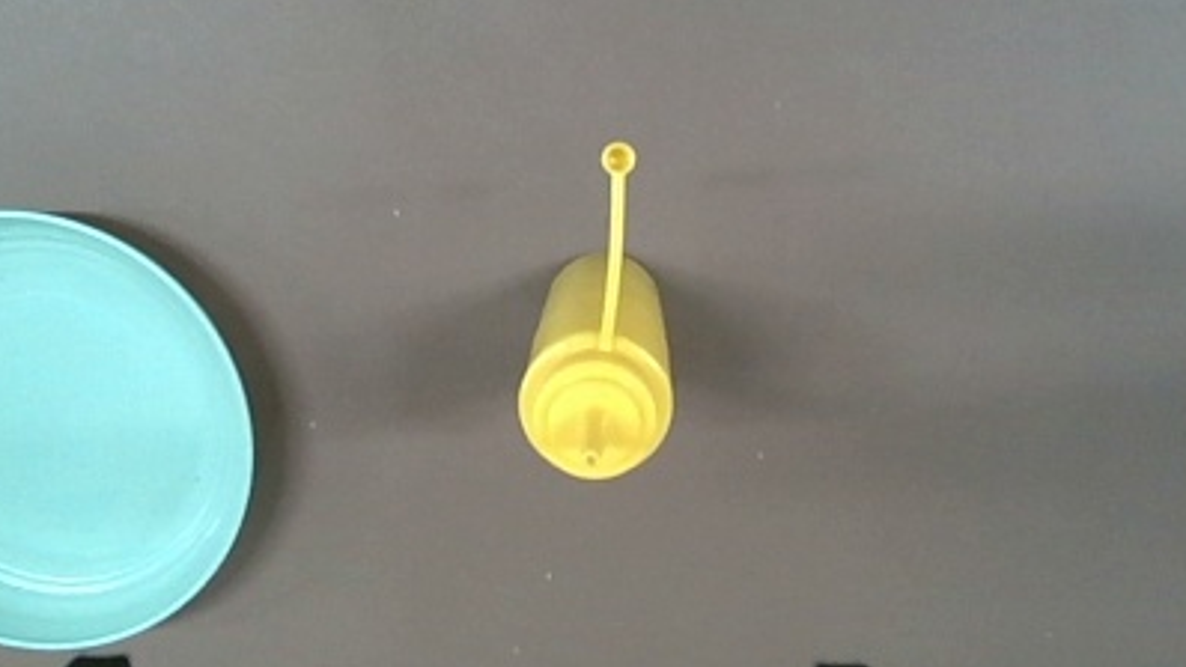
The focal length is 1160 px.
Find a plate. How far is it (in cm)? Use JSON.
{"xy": [25, 406], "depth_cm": 51.1}
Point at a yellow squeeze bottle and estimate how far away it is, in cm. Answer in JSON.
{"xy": [594, 397], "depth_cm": 34.7}
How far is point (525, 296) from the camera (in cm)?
49.3
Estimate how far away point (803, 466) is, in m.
0.50
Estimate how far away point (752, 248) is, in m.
0.48
